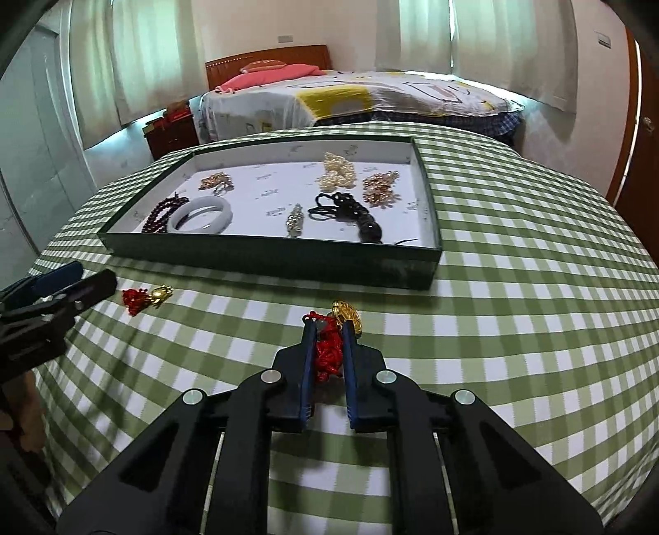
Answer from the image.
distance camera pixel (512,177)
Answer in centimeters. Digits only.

27.3

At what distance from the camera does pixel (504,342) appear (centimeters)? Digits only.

11.8

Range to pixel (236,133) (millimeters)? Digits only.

1045

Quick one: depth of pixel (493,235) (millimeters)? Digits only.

186

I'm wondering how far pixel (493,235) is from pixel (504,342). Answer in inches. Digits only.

4.2

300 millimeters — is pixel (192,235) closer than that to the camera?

Yes

